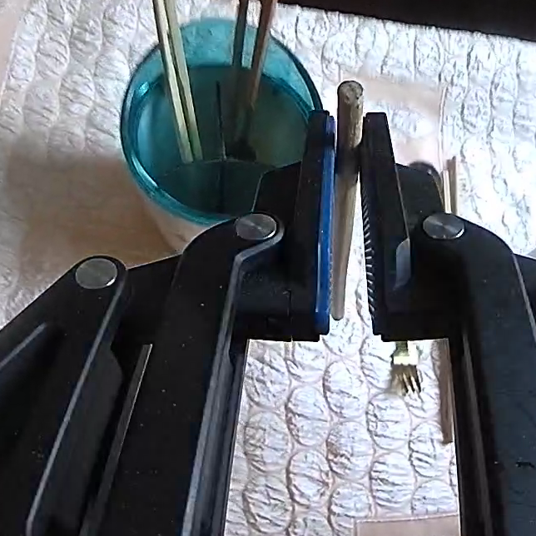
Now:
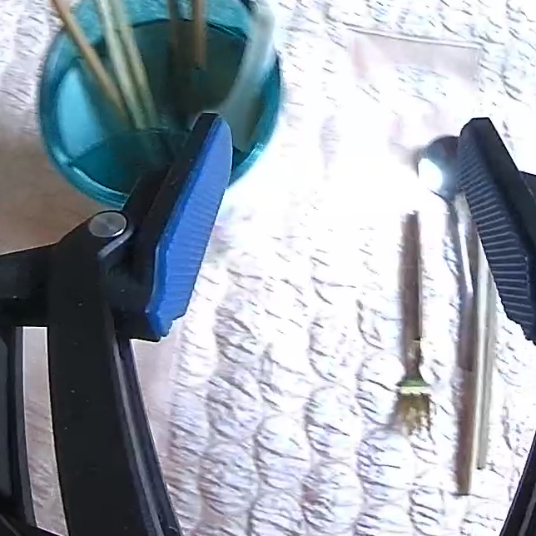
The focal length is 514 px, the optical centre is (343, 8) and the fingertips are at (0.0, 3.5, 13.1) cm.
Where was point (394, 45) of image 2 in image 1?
[376, 85]
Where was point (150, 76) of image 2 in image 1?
[198, 112]
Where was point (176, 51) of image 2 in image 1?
[227, 93]
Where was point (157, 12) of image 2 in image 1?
[217, 58]
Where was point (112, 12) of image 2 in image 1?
[173, 53]
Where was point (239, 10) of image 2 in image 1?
[285, 62]
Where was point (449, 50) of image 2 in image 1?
[420, 91]
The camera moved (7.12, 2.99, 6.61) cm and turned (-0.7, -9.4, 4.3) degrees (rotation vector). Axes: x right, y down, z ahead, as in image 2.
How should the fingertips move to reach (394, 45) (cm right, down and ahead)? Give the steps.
In image 1: (376, 85)
Lens distortion: small
Corrected for the turn = (376, 85) rotated by (0.7, 9.4, -4.3) degrees = (468, 74)
Parallax in x = 468 − 394 = 74 px
Pixels from centre = 468 − 343 = 125 px
Depth = (focal length × move right − pixels from centre × move ahead) / parallax = (514 × 7.12 − 125 × 6.61) / 74 = (3659.68 − 826.25) / 74 = 2833.43 / 74 = 38.3 cm
Right of the camera = (x − centre x) × depth / focal length = (394 − 343) × 38.3 / 514 = 3.8 cm
Down from the camera = (y − centre y) × depth / focal length = (45 − 8) × 38.3 / 514 = 2.8 cm
Offset = (right, down, depth) − fingertips = (3.8, 2.8, 38.3) − (0.0, 3.5, 13.1) = (3.8, -0.7, 25.2) cm
If I closed now, would that point be between the fingertips? no
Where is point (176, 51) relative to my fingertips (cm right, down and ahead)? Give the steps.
In image 1: (227, 93)
Lens distortion: small
Corrected for the turn = (227, 93) rotated by (0.7, 9.4, -4.3) degrees = (320, 90)
Parallax in x = 320 − 176 = 144 px
Pixels from centre = 320 − 343 = -23 px
Depth = (focal length × move right − pixels from centre × move ahead) / parallax = (514 × 7.12 − (-23) × 6.61) / 144 = (3659.68 − (-152.03)) / 144 = 3811.71 / 144 = 26.5 cm
Right of the camera ≈ -9.0 cm
Down from the camera ≈ 2.3 cm
Offset = (right, down, depth) − fingertips = (-9.0, 2.3, 26.5) − (0.0, 3.5, 13.1) = (-9.0, -1.2, 13.4) cm
If I closed now, would that point be between the fingertips? no
